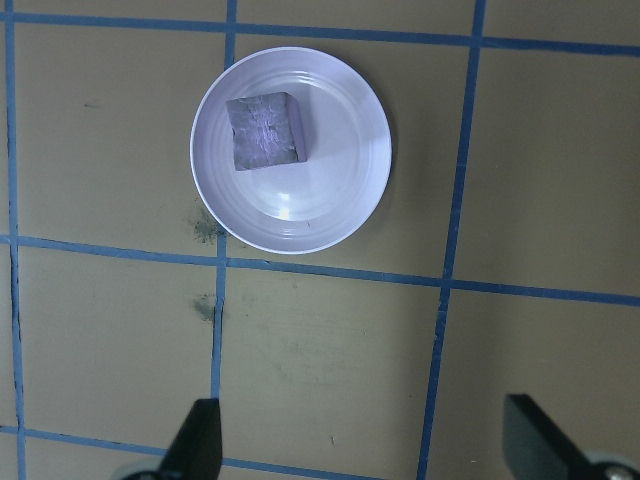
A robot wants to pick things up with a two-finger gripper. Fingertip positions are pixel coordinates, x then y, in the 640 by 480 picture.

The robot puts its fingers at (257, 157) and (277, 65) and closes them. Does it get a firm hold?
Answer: No

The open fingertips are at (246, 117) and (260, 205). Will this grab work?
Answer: No

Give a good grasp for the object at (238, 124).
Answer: [[230, 140], [310, 127]]

